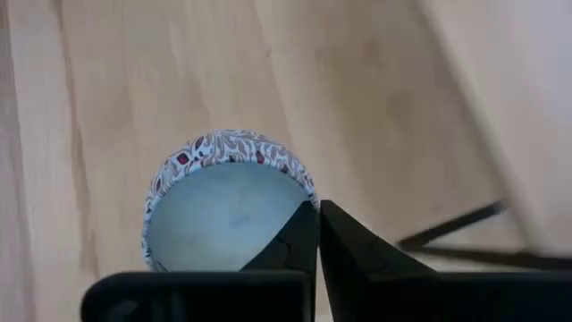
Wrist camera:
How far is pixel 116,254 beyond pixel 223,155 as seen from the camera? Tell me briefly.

With pixel 223,155 set to zero depth, pixel 116,254 sits at 5.2 inches.

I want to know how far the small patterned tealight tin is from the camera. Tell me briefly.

From the viewpoint of this photo, the small patterned tealight tin is 4.6 inches away.

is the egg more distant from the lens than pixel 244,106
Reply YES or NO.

I don't see an egg.

